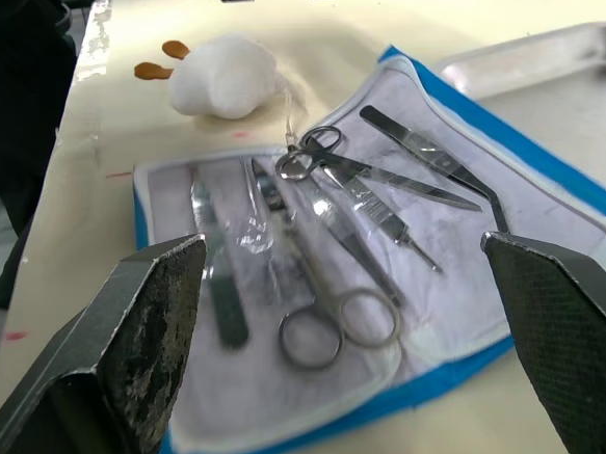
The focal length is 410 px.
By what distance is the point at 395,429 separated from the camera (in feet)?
0.42

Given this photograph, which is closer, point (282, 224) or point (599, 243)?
point (599, 243)

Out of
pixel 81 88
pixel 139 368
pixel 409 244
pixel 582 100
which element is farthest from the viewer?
pixel 81 88

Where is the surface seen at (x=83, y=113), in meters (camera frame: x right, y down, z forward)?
(-0.178, -0.092, 0.329)

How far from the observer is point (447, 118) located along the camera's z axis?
0.663ft

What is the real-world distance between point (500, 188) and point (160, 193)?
172mm

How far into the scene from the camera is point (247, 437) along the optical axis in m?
0.13

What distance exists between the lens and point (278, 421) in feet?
0.43

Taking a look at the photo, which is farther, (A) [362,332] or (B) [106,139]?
(B) [106,139]

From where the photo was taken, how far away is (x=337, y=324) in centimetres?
15.4

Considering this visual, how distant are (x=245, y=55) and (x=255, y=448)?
246 millimetres

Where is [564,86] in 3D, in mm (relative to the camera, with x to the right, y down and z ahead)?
(189, -101, 288)

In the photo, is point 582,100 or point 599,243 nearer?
point 599,243

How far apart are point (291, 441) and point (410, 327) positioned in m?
0.06

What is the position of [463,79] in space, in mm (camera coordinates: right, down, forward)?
(113, -104, 284)

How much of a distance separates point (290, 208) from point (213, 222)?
38 mm

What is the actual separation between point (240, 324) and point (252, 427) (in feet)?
0.12

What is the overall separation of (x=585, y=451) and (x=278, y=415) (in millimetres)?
89

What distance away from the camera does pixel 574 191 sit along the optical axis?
0.16 metres

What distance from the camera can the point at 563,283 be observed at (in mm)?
69

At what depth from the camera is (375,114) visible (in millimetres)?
233

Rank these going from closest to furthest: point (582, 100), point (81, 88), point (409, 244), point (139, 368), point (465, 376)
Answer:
point (139, 368) < point (465, 376) < point (409, 244) < point (582, 100) < point (81, 88)

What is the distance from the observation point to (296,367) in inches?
5.64
